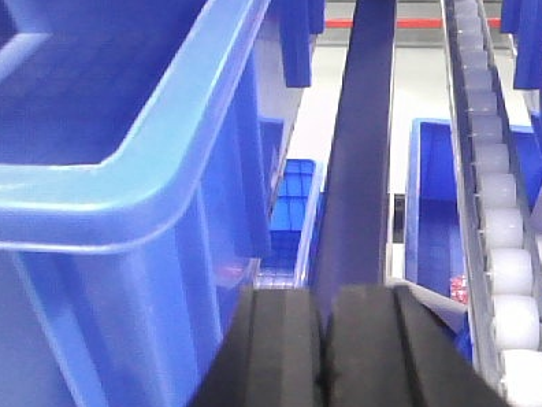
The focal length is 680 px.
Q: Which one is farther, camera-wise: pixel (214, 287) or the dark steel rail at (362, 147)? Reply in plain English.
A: That's the dark steel rail at (362, 147).
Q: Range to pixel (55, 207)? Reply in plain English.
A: Estimated at 17.4cm.
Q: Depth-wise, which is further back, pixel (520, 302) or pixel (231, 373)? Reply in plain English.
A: Pixel (520, 302), by depth.
